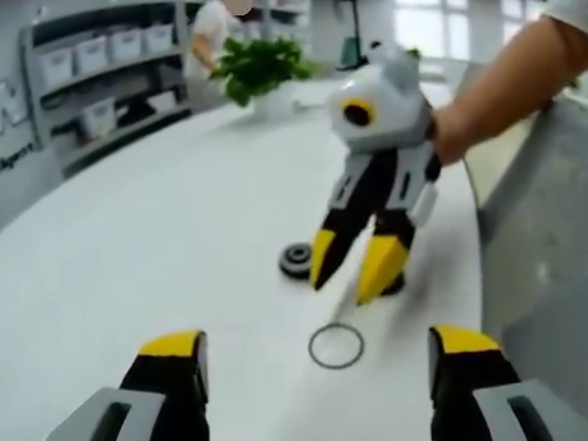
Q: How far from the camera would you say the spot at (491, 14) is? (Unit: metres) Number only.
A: 2.588
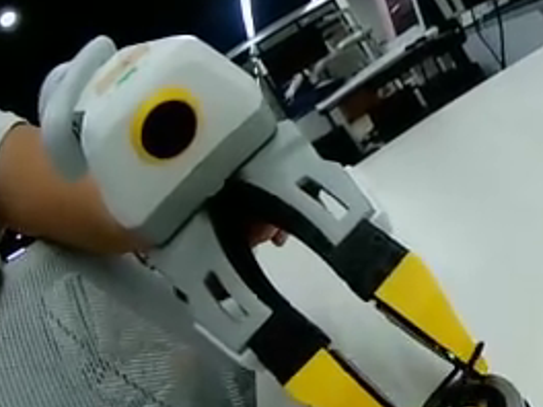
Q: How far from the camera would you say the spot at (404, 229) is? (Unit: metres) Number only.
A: 0.338
